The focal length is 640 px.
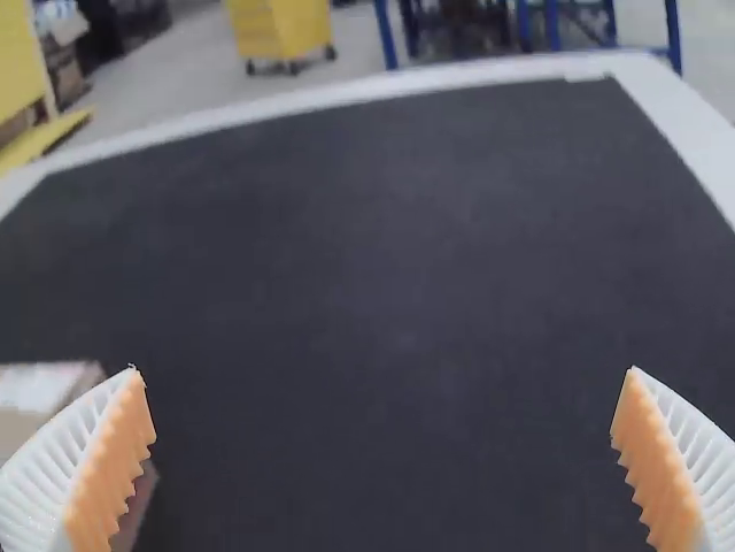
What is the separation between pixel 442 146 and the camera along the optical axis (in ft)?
2.486

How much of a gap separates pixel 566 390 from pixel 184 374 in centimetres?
28.0

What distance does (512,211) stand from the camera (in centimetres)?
58.3

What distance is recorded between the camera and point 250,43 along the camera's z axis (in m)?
3.753

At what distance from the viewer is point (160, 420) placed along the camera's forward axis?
1.386 ft

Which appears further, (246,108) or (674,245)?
(246,108)

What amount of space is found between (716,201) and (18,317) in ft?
2.451

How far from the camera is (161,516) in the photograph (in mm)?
344

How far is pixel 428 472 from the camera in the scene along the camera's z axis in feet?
1.128

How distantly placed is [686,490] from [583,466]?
9.63 inches

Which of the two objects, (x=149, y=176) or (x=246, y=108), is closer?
(x=149, y=176)

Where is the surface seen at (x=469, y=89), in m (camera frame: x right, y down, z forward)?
(0.148, -0.321, 0.962)

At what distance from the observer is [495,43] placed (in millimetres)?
3368

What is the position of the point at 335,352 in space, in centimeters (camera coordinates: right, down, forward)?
(-2.9, 4.5, 45.4)

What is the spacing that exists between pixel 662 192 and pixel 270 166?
498mm

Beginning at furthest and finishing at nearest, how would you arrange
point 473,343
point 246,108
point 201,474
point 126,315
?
point 246,108 → point 126,315 → point 473,343 → point 201,474

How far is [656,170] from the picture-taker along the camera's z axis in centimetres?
60.6
